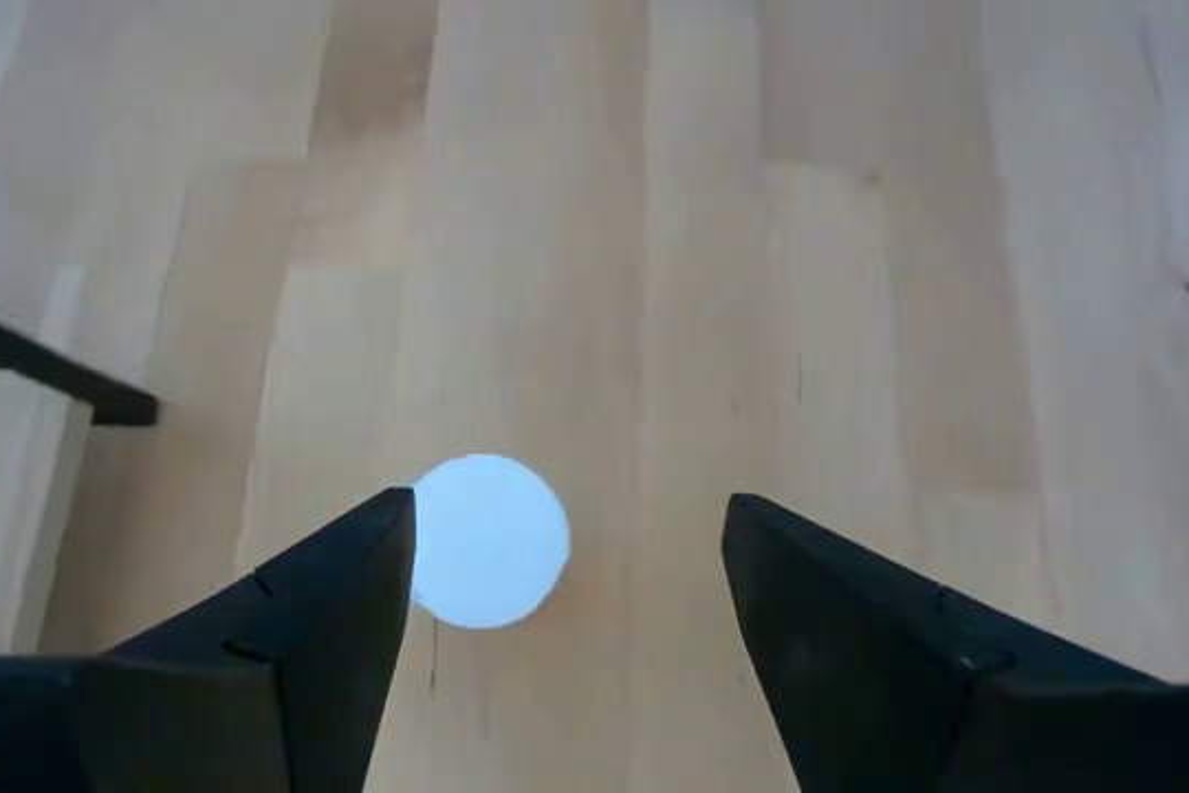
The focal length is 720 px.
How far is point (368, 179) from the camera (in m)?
0.294
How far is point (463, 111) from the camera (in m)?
0.303
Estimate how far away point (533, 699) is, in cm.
23.7
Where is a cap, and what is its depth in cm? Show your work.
Location: (489, 540)
Edge pixels: (492, 454), (492, 628)
Apparent span = 628 - 454 = 174 px
True span: about 4.4 cm
Distance from the camera = focal length * true span / apparent span = 720 * 4.4 / 174 = 18.2 cm
